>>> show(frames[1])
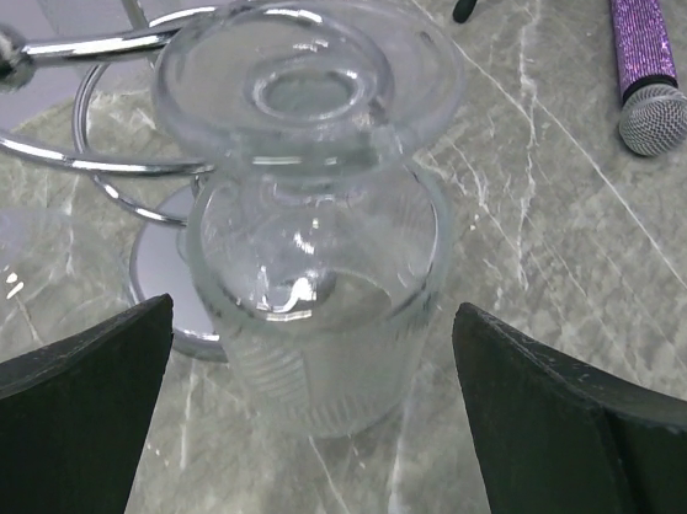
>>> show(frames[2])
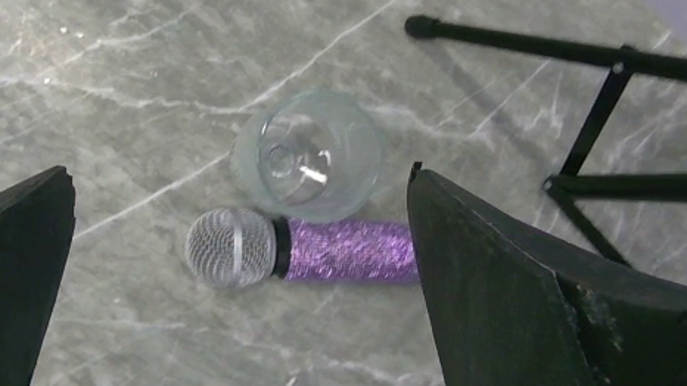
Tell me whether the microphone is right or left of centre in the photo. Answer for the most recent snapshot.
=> Left
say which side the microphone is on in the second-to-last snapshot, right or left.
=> Right
